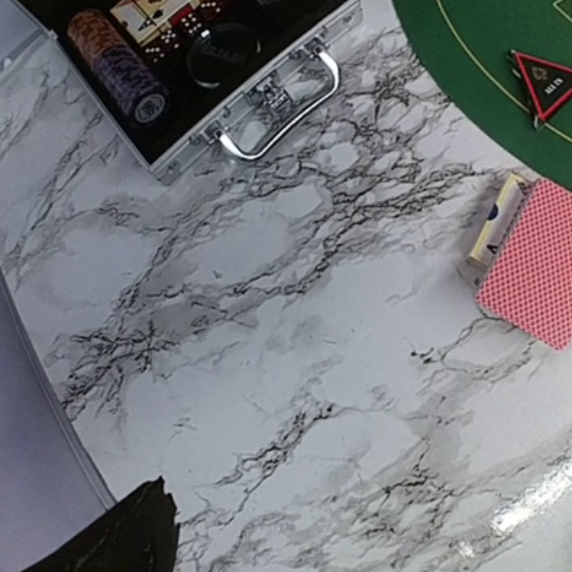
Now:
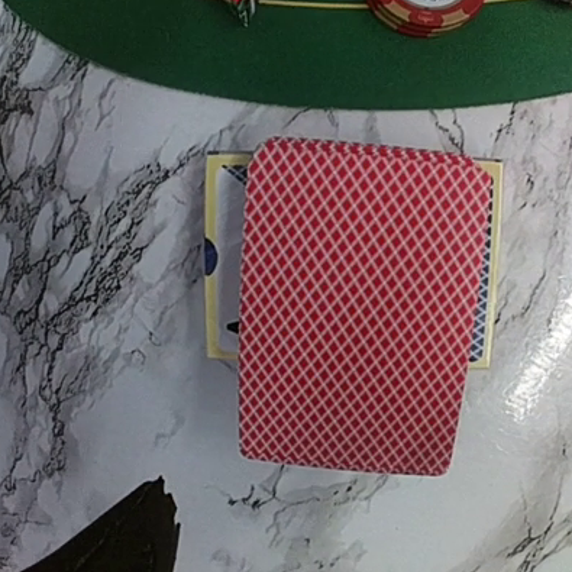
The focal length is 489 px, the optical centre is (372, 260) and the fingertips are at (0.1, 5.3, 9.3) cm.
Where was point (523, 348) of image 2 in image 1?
out of view
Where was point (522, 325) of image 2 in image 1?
out of view
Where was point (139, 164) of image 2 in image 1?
[461, 161]
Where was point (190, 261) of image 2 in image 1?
[466, 217]
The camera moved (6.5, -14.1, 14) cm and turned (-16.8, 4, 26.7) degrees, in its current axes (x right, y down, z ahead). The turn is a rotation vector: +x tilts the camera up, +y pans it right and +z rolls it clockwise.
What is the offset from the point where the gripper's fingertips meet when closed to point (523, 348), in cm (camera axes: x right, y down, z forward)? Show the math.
Same point in image 1: out of view, so can't triangulate
Depth by eye ≈ 16.7 cm
Right of the camera ≈ 5.4 cm
Down from the camera ≈ 3.1 cm
Offset = (right, down, depth) − fingertips = (5.4, 3.1, 16.7) − (0.1, 5.3, 9.3) = (5.3, -2.2, 7.4) cm
Would closing now pinch that exact spot? no
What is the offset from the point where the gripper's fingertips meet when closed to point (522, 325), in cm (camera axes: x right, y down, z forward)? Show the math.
Same point in image 1: out of view, so can't triangulate
Depth by eye ≈ 16.6 cm
Right of the camera ≈ 5.3 cm
Down from the camera ≈ 2.3 cm
Offset = (right, down, depth) − fingertips = (5.3, 2.3, 16.6) − (0.1, 5.3, 9.3) = (5.2, -3.0, 7.3) cm
Would closing now pinch that exact spot? no
